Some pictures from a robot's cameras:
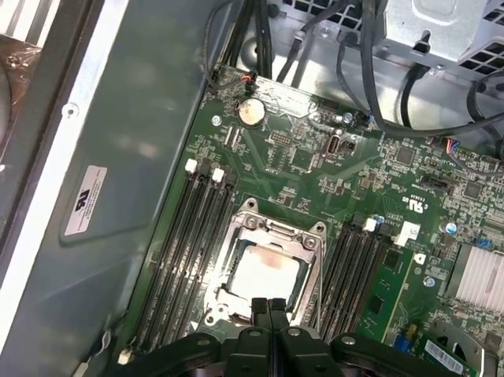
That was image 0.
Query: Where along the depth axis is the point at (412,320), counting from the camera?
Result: The depth is 23.7 centimetres.
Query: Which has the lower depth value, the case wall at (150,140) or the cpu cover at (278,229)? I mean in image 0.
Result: Looks like the case wall.
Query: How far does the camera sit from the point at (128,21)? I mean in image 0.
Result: About 10.8 centimetres.
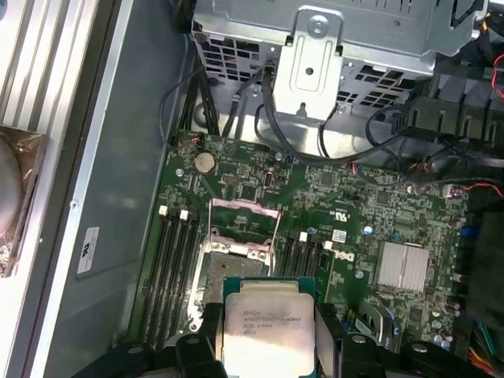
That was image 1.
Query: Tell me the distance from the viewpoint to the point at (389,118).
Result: It's about 34.0 centimetres away.
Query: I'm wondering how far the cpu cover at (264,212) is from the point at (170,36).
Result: Roughly 18.0 centimetres in a straight line.
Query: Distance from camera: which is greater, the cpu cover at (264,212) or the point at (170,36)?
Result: the cpu cover at (264,212)
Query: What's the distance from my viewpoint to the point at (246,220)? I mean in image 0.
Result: Estimated at 23.4 centimetres.
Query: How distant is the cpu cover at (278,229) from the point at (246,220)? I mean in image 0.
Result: Approximately 2.4 centimetres.
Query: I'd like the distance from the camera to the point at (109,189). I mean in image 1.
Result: Somewhere near 21.1 centimetres.
